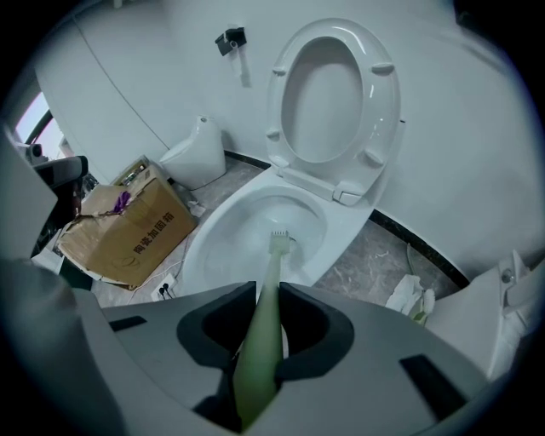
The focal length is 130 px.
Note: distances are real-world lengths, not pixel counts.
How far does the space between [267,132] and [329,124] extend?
0.617 feet

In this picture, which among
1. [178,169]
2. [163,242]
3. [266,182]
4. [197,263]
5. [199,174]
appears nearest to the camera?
[197,263]

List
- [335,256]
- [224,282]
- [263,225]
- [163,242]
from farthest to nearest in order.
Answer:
[163,242] → [263,225] → [224,282] → [335,256]

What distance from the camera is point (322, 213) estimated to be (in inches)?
13.09

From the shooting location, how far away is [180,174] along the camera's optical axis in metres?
1.053

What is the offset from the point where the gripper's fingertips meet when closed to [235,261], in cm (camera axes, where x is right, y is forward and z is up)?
(-11.0, 31.5, -8.9)

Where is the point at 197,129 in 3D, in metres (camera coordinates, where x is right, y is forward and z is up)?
(-0.621, 0.882, 0.780)

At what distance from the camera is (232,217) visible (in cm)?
41.1

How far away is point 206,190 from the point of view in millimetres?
1209

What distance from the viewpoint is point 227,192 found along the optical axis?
111.4cm

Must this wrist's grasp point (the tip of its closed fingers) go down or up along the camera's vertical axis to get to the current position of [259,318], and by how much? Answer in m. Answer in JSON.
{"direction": "down", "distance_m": 0.026}

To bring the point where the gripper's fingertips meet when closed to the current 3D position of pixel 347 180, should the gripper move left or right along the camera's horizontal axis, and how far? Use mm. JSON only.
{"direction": "right", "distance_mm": 203}

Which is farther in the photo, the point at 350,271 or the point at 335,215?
the point at 350,271

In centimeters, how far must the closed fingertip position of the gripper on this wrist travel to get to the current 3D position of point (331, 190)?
29.8

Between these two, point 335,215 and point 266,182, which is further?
point 266,182

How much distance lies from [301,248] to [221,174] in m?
1.186

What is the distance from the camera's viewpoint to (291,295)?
8.8cm

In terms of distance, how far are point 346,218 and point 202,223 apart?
3.177 feet

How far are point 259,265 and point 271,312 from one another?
0.390 metres

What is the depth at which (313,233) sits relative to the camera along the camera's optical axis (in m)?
0.450

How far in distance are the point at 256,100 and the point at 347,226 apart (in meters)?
0.989

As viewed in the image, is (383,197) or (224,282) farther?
(383,197)

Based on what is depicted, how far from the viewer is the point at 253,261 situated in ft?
1.533

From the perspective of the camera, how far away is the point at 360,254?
59.4 cm

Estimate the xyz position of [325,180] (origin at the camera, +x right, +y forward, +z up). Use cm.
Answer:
(15.6, 33.1, 11.2)

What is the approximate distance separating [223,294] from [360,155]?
33.3 centimetres

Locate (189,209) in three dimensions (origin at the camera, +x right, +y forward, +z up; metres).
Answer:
(-0.716, 1.040, 0.104)
